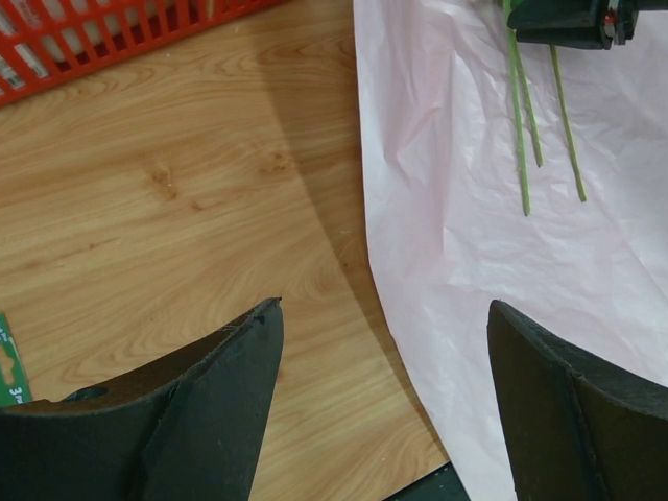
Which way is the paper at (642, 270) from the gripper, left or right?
Right, that's it.
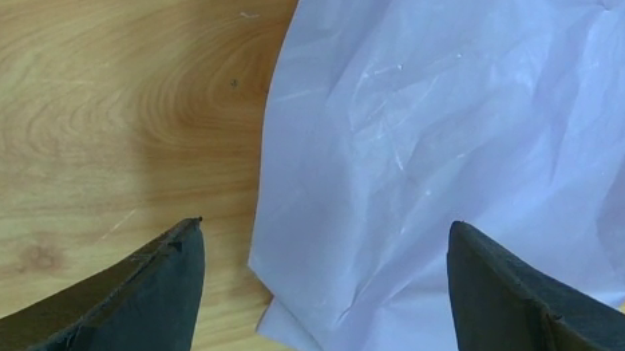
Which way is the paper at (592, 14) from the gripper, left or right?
Right, that's it.
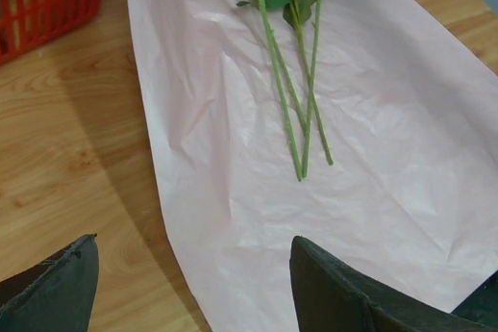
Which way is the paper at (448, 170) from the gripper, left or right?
Right, that's it.
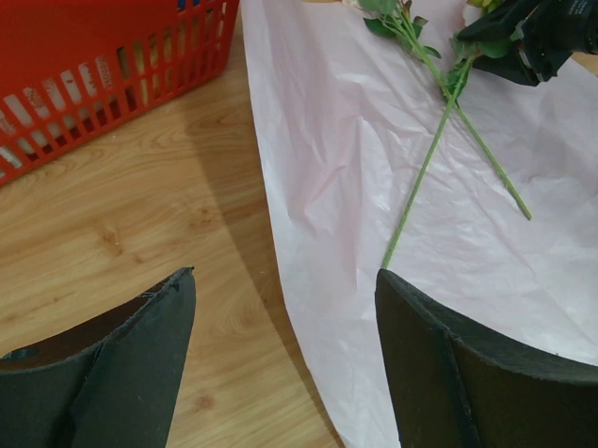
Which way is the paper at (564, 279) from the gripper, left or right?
Right, that's it.
